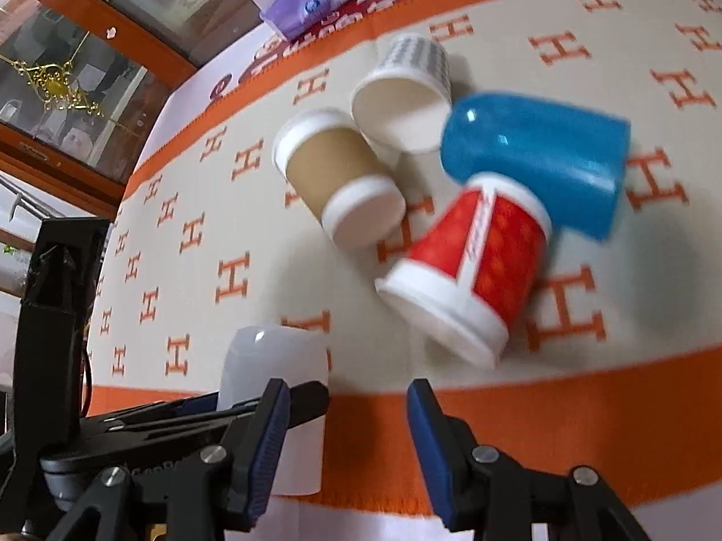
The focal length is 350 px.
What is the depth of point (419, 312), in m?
0.154
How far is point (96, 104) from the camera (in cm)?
74.2
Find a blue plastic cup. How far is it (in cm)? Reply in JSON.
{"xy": [569, 152], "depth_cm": 13.2}
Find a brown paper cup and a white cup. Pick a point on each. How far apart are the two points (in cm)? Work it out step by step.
Brown paper cup: at (322, 152), depth ≈ 20.8 cm
White cup: at (402, 103), depth ≈ 21.9 cm
Gap across the image ≈ 7.1 cm
Depth gap = 21.9 - 20.8 = 1.1 cm
Total distance = √(gap across the image² + depth gap²) = √(7.1² + 1.1²) = 7.2 cm
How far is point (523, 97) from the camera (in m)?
0.152
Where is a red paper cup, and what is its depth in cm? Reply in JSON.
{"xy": [461, 283], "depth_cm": 13.5}
